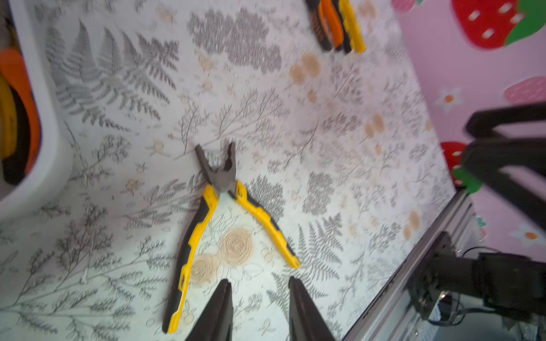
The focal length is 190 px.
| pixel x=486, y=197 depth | 49.6cm |
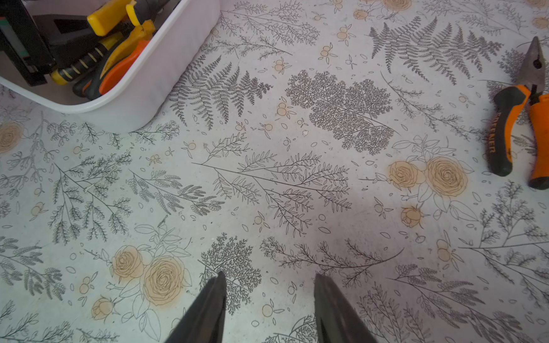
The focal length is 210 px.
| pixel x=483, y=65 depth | 25.8cm |
